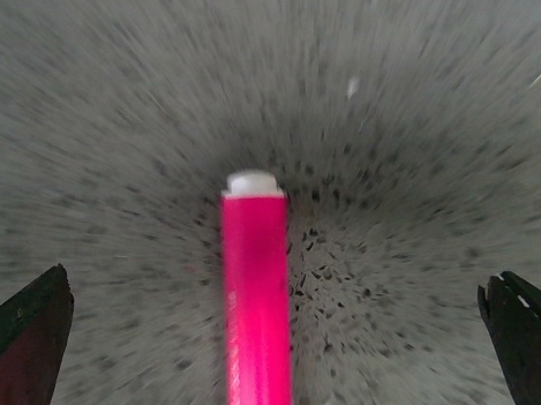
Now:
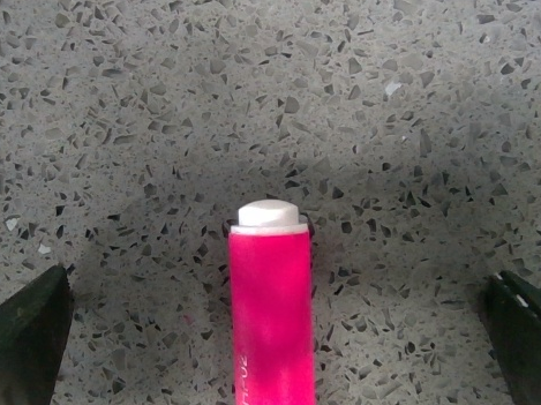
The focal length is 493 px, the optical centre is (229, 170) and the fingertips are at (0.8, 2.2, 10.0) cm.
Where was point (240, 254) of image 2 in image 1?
[230, 213]
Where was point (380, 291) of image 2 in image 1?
[342, 247]
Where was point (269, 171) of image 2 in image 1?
[256, 154]
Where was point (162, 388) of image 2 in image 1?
[170, 324]
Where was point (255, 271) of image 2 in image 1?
[241, 226]
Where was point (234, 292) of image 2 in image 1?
[226, 244]
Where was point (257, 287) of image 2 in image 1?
[243, 239]
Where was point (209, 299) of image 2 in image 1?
[208, 254]
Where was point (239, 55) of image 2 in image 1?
[232, 63]
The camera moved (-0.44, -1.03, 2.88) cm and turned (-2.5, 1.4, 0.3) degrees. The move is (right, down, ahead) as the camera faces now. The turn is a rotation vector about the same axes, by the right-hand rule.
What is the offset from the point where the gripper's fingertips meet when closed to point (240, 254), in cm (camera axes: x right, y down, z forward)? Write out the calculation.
Same point in image 1: (230, 213)
Lens distortion: small
With the camera's turn undone = (230, 213) rotated by (2.5, -1.4, -0.3) degrees = (218, 191)
Disparity in y = 191 - 254 = -63 px
Pixels from centre = 191 - 170 = 21 px
Depth = (focal length * move down - pixels from centre * move ahead) / disparity = (493 * (-1.03) - 21 * 2.88) / (-63) = (-507.79 - 60.48) / (-63) = -568.27 / (-63) = 9.0 cm
Right of the camera = (x - centre x) * depth / focal length = (240 - 229) * 9.0 / 493 = 0.2 cm
Down from the camera = (y - centre y) * depth / focal length = (254 - 170) * 9.0 / 493 = 1.5 cm
Offset = (right, down, depth) - fingertips = (0.2, 1.5, 9.0) - (0.8, 2.2, 10.0) = (-0.6, -0.7, -1.0) cm
Is that point where the fingertips would close? maybe
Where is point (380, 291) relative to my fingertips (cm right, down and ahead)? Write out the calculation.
Same point in image 1: (342, 247)
Lens distortion: small
With the camera's turn undone = (342, 247) rotated by (2.5, -1.4, -0.3) degrees = (329, 224)
Disparity in y = 224 - 291 = -67 px
Pixels from centre = 224 - 170 = 54 px
Depth = (focal length * move down - pixels from centre * move ahead) / disparity = (493 * (-1.03) - 54 * 2.88) / (-67) = (-507.79 - 155.52) / (-67) = -663.31 / (-67) = 9.9 cm
Right of the camera = (x - centre x) * depth / focal length = (380 - 229) * 9.9 / 493 = 3.0 cm
Down from the camera = (y - centre y) * depth / focal length = (291 - 170) * 9.9 / 493 = 2.4 cm
Offset = (right, down, depth) - fingertips = (3.0, 2.4, 9.9) - (0.8, 2.2, 10.0) = (2.2, 0.2, -0.1) cm
Is that point where the fingertips would close? maybe
